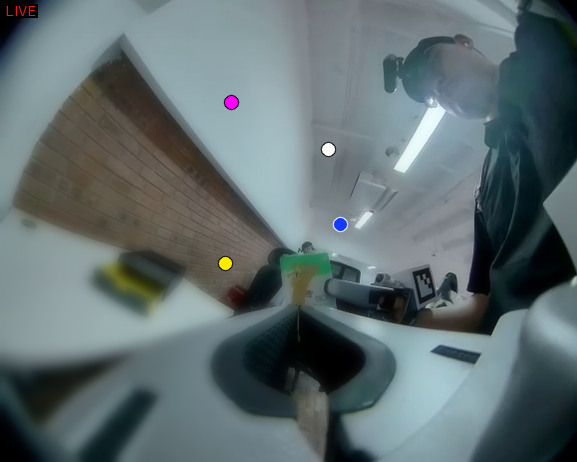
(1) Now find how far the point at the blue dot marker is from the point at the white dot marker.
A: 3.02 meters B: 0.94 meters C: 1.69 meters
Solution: A: 3.02 meters
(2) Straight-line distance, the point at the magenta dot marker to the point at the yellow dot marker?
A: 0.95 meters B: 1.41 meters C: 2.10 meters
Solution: B: 1.41 meters
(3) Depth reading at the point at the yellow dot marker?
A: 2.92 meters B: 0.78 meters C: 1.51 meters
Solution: C: 1.51 meters
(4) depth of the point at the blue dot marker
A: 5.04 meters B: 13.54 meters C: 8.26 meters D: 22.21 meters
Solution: A: 5.04 meters
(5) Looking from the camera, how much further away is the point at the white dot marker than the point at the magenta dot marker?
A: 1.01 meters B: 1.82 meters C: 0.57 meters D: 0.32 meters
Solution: B: 1.82 meters
